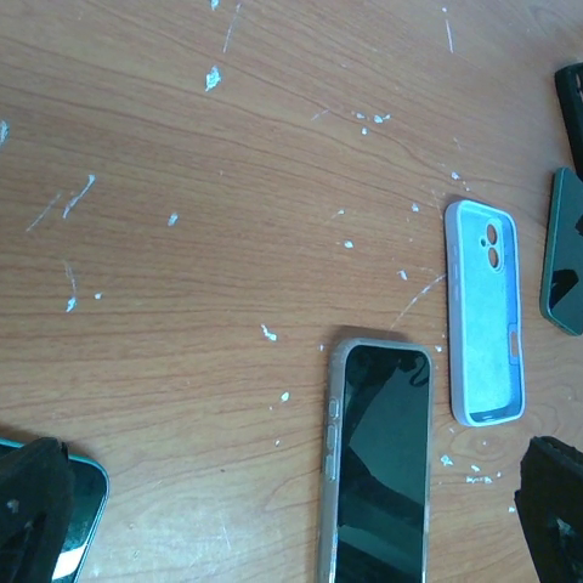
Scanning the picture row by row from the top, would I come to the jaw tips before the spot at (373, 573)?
Yes.
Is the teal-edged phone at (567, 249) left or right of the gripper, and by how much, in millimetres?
Should be 247 mm right.
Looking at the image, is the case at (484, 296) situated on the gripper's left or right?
Right.
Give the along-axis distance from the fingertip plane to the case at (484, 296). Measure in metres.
Close to 0.236 m.
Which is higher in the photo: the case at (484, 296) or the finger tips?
The case at (484, 296) is higher in the photo.
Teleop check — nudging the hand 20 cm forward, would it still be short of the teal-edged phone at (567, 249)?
yes
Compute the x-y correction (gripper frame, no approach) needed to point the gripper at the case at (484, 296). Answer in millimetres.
It's 136 mm right and 73 mm down.
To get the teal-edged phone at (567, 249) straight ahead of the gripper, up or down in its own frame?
It's down.
